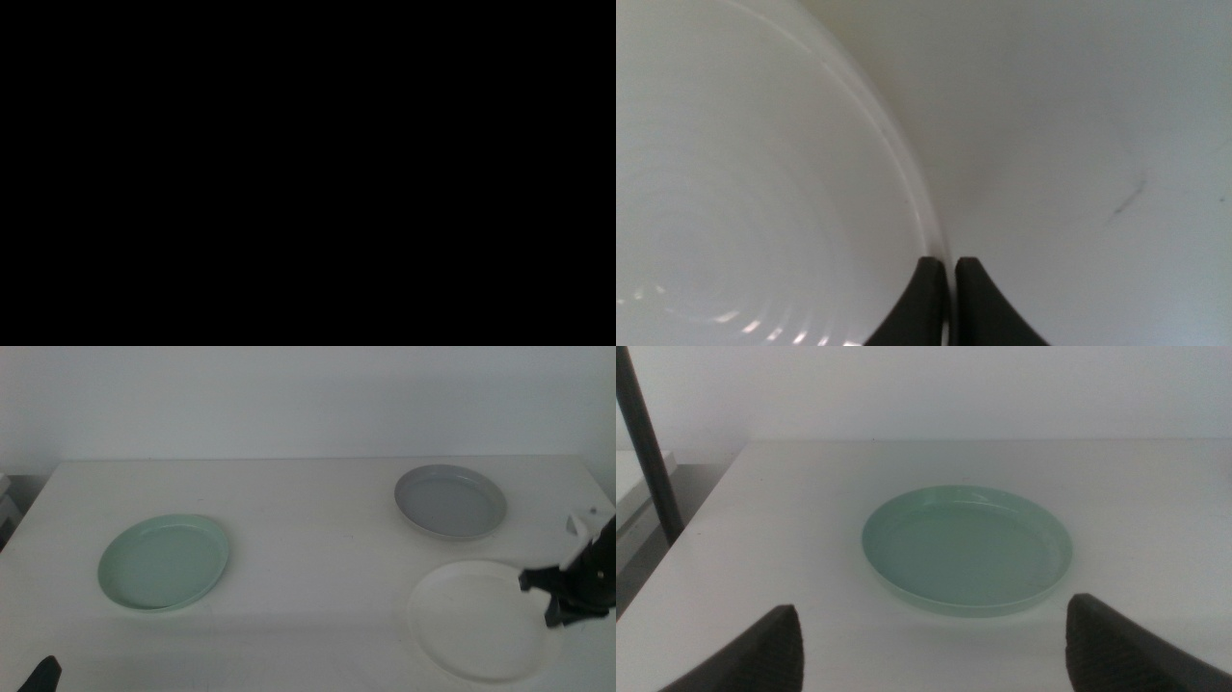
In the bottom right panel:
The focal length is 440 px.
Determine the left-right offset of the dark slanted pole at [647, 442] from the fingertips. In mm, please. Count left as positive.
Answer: +239
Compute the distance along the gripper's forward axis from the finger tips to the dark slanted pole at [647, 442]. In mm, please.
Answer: 272
